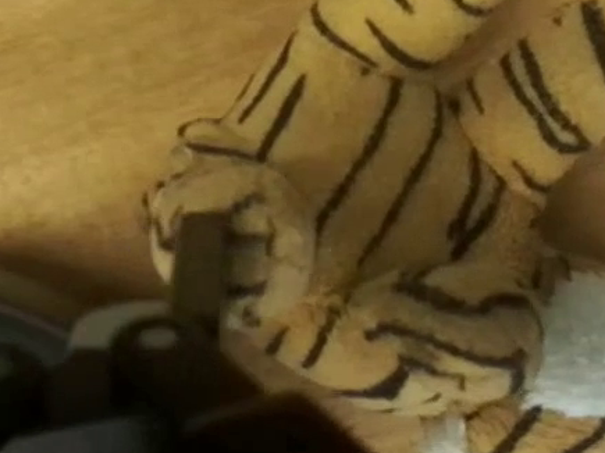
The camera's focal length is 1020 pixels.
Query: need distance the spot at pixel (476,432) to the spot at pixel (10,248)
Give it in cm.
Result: about 12.1 cm
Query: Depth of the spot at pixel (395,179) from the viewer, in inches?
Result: about 7.3 in
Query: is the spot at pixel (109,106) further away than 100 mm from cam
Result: yes
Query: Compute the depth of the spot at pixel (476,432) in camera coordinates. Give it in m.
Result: about 0.206 m
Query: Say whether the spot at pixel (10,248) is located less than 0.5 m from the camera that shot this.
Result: yes
